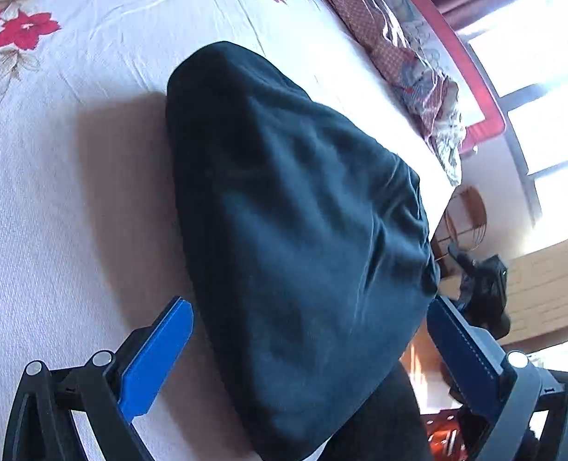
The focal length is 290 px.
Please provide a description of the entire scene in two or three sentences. A dark, bluish-grey piece of fabric lies on a pale cloth that bears a red floral motif near the upper left corner. Two blue gripper fingertips on black supports extend into the lower part of the view, one on either side of the fabric. In the tilted background on the right, a patterned reddish and grey cloth, a wooden chair and bright windows are visible.
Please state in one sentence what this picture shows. A gripper with blue fingertips is positioned at a piece of dark fabric lying on a pale cloth-covered surface.
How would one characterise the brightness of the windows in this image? Very bright and overexposed.
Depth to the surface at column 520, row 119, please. About 56.2 inches
